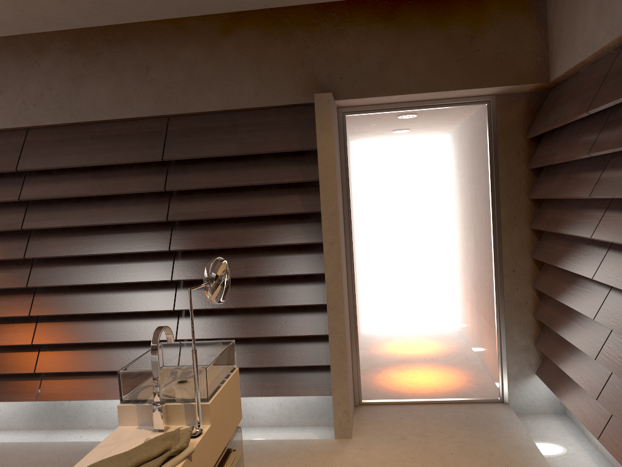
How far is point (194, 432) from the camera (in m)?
1.867
